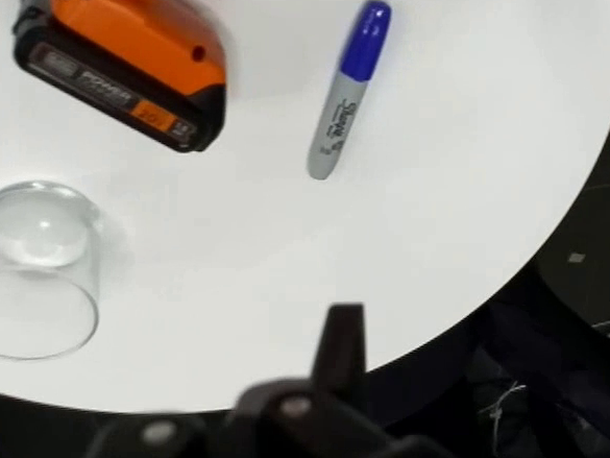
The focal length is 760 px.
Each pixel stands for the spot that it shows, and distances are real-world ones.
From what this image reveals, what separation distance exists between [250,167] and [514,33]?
0.670 feet

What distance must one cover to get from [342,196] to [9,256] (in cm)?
22.4

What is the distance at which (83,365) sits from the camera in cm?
66.0

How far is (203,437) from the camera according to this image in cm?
11.4

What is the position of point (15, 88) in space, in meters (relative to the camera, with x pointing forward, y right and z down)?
(0.494, -0.170, -0.084)

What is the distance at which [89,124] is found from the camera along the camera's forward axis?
0.515m

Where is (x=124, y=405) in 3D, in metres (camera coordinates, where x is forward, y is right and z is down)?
(0.698, -0.154, 0.154)

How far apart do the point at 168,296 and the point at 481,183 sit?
10.20 inches

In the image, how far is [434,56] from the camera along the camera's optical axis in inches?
20.15

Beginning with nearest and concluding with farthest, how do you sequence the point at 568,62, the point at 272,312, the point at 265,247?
1. the point at 568,62
2. the point at 265,247
3. the point at 272,312

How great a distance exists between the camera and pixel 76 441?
1838 mm

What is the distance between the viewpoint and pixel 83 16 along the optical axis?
40.4 centimetres

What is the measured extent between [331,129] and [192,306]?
0.198 m

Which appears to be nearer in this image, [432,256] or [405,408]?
[432,256]

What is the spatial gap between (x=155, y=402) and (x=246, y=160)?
26.7 centimetres

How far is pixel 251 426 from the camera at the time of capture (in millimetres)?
116

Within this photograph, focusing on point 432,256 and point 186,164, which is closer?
point 186,164

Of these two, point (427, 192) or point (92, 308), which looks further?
point (427, 192)

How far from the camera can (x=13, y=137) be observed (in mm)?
516

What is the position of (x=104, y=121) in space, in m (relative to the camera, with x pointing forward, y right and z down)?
(0.515, -0.125, -0.068)

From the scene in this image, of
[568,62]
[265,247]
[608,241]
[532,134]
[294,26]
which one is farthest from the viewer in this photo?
[608,241]

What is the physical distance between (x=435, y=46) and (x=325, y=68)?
0.245ft

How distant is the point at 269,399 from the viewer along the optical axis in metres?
0.118
